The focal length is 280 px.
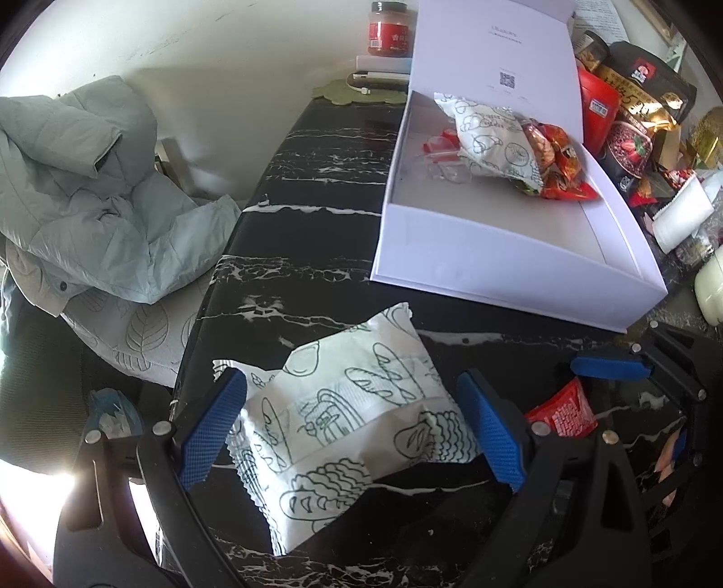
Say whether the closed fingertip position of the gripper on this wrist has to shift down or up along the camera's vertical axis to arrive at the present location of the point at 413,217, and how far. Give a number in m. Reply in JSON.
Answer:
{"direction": "up", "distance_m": 0.069}

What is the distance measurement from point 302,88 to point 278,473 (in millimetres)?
604

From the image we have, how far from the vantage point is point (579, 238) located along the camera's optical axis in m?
0.198

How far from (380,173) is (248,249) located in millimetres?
135

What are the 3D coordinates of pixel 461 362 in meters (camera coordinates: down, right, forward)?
(0.041, 0.060, 0.143)

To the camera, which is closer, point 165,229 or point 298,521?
point 298,521

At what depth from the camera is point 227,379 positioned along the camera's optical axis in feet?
0.312

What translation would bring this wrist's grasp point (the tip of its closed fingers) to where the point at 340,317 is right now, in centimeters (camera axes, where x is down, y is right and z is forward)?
(-1.9, -0.7, 2.8)

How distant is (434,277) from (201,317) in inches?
5.77

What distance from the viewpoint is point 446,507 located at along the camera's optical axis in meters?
0.100

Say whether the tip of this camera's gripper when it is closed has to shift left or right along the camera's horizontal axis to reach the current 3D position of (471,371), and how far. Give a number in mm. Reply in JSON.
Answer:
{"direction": "right", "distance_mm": 48}

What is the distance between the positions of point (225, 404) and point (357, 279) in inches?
4.34

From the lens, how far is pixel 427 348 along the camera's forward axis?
0.148 m

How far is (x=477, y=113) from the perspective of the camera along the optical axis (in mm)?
185

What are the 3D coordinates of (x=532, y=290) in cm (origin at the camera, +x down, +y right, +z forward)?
(0.0, 10.8, 14.3)

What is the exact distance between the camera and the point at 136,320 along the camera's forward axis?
43.0 cm

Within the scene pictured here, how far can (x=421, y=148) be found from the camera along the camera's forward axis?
0.855 feet

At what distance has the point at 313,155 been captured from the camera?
0.841 ft

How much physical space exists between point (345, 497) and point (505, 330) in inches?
5.21

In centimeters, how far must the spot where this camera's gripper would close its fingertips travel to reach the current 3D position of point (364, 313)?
3.7

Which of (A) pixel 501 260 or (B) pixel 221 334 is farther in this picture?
(B) pixel 221 334

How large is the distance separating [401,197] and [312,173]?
0.087 meters

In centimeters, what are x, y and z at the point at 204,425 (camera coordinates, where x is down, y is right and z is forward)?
(4.3, -4.7, 7.2)

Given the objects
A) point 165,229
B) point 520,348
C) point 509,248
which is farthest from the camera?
point 165,229

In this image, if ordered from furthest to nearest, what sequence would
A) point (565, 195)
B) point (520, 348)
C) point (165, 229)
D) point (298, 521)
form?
point (165, 229) > point (565, 195) > point (520, 348) > point (298, 521)

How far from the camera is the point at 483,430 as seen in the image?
0.266ft

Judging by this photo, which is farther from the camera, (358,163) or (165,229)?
(165,229)
